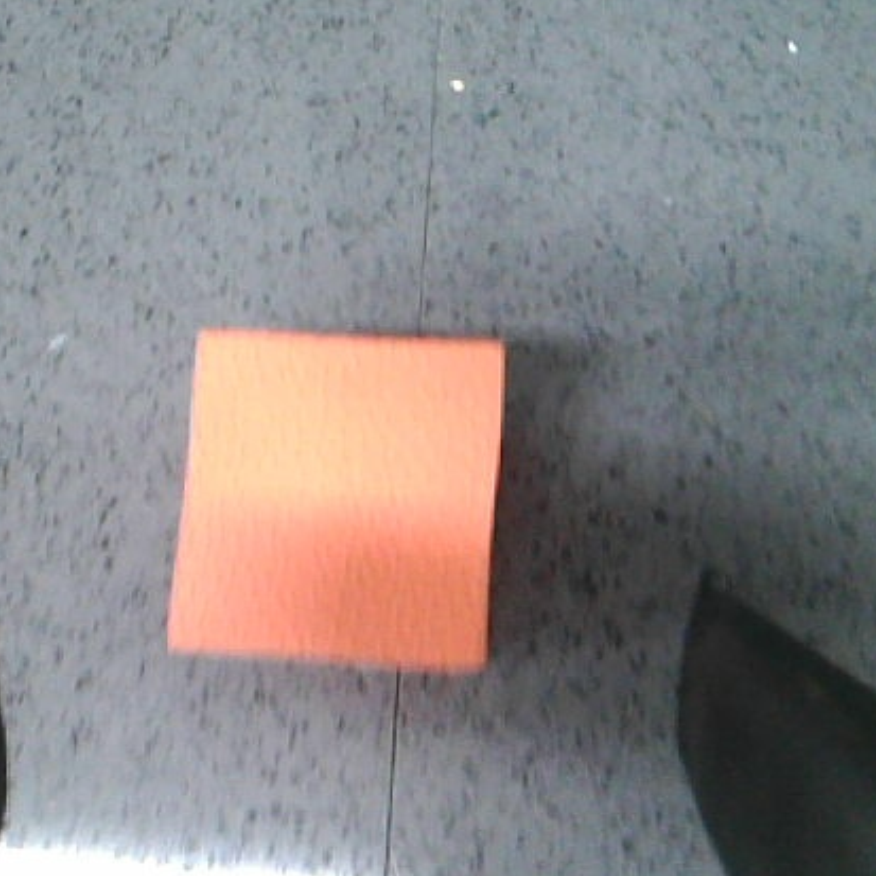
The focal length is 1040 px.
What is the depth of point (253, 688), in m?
0.249
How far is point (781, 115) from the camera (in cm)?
26.8
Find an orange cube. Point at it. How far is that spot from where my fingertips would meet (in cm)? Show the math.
Where the fingertips would meet: pixel (348, 684), depth ≈ 11.7 cm
Orange cube: pixel (336, 537), depth ≈ 19.5 cm
Forward = object depth - fingertip depth = 19.5 - 11.7 = 7.8 cm
Right of the fingertips ≈ 0.0 cm
Down from the fingertips ≈ -0.6 cm
Total distance = sqrt(forward^2 + right^2 + down^2) = sqrt(7.8^2 + 0.0^2 + (-0.6)^2) = 7.8 cm
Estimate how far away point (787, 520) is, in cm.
24.5
